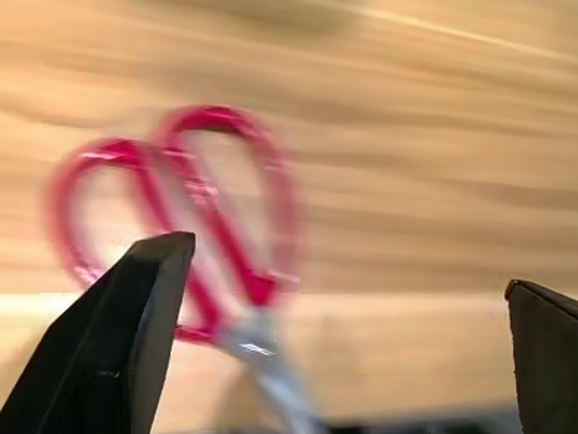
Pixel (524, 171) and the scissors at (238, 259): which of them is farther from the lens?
pixel (524, 171)
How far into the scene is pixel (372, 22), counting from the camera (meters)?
~0.271 meters
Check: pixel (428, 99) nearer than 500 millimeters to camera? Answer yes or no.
yes
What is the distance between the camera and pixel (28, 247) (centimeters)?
~21.0 centimeters
